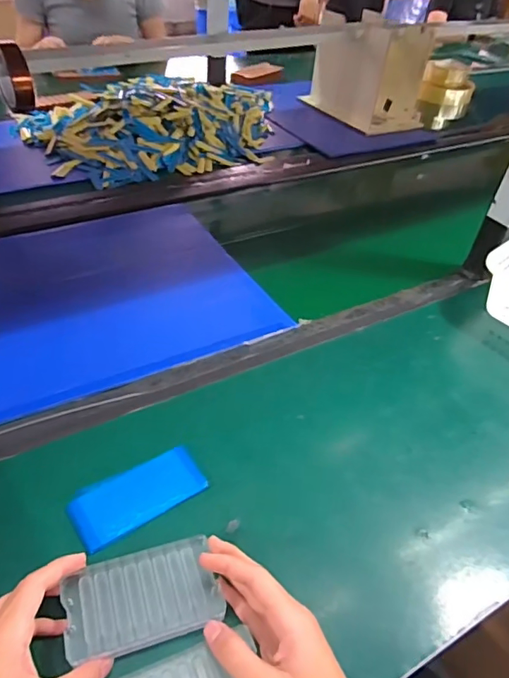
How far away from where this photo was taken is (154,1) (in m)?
1.572

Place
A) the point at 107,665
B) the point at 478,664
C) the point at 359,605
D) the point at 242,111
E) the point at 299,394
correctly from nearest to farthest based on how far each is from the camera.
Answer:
the point at 107,665 → the point at 359,605 → the point at 299,394 → the point at 478,664 → the point at 242,111

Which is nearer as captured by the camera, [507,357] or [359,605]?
[359,605]

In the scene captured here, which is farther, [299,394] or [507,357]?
[507,357]

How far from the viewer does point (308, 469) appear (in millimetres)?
484

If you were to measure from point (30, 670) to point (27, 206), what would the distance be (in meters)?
0.778

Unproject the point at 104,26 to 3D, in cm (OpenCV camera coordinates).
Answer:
(-44.1, -91.0, 150.1)

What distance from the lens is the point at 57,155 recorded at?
1006 millimetres

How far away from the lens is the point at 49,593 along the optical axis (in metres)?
0.355

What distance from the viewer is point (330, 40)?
4.218 feet

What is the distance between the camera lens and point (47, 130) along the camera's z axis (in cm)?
105.8

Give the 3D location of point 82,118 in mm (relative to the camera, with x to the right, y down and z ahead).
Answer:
(-367, -466, 1071)

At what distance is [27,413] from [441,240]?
812mm

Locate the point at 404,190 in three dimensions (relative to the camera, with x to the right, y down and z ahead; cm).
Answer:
(43.3, -42.3, 145.5)

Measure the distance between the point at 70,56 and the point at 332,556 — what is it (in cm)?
140.0

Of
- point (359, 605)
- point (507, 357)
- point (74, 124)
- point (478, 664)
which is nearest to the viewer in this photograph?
point (359, 605)

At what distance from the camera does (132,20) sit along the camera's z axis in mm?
1541

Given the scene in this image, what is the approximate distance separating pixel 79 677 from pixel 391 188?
4.681ft

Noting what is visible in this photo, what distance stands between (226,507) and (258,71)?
148.0cm

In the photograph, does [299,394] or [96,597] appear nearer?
[96,597]

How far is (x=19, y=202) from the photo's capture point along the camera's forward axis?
0.876 meters

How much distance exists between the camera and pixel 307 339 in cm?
64.0

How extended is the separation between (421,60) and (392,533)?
1.229 metres
